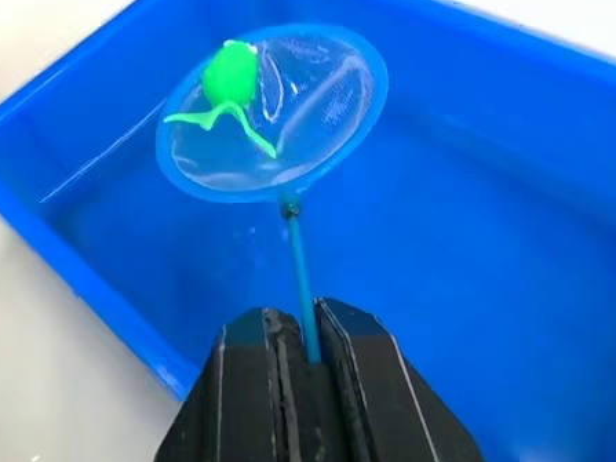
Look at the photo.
Input: What is the direct line distance between point column 190, row 164 and point column 385, row 396, in centimeters? Answer in a sentence.
Output: The distance separating point column 190, row 164 and point column 385, row 396 is roughly 11.9 cm.
Input: In three-dimensional space, how far apart are the green toy fish at pixel column 228, row 75 and point column 443, row 145, in centimeters? Answer in a sentence.
Output: The vector from the green toy fish at pixel column 228, row 75 to point column 443, row 145 has a length of 13.9 cm.
Input: What's the camera depth reading for the green toy fish at pixel column 228, row 75, in centimeters? Answer in a sentence.
Output: The range from the camera to the green toy fish at pixel column 228, row 75 is 17.7 cm.
Input: Which one is closer to the lens, point column 57, row 439 or point column 385, row 396, in this image? Answer in a sentence.
Output: Measured from the camera, the closer of point column 57, row 439 and point column 385, row 396 is point column 385, row 396.
Input: Let me check the distance from point column 57, row 439 to point column 276, row 191. In centimeters, please. Answer in a sentence.
Output: The 3D distance between point column 57, row 439 and point column 276, row 191 comes to 17.4 cm.
Input: Does point column 568, row 76 lie beyond 40 cm of the camera?
Output: no
Input: Between point column 568, row 76 and point column 317, row 58, how far is it, in centimeters? Answer in a sentence.
Output: Point column 317, row 58 and point column 568, row 76 sit about 10.8 cm from each other.
Input: For this image, is the camera closer to point column 317, row 58 or not, when compared with point column 443, row 145?
Output: yes
